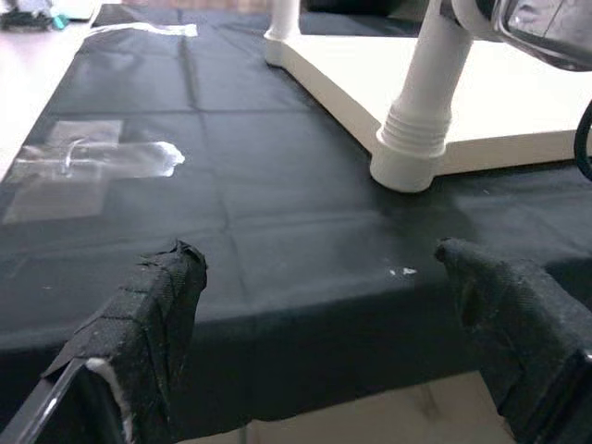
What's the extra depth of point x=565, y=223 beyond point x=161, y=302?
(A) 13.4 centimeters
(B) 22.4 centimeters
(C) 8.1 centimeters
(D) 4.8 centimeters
(B) 22.4 centimeters
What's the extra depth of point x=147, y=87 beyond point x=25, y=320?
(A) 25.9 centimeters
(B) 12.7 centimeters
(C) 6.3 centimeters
(A) 25.9 centimeters
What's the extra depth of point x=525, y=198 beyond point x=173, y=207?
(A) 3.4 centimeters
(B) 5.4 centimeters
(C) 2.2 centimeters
(B) 5.4 centimeters
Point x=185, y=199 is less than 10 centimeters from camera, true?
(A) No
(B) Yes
(A) No
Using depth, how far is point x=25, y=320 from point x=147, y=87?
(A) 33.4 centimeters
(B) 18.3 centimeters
(A) 33.4 centimeters
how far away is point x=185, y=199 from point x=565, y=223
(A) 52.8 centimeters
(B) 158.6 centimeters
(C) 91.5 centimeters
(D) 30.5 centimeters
(D) 30.5 centimeters
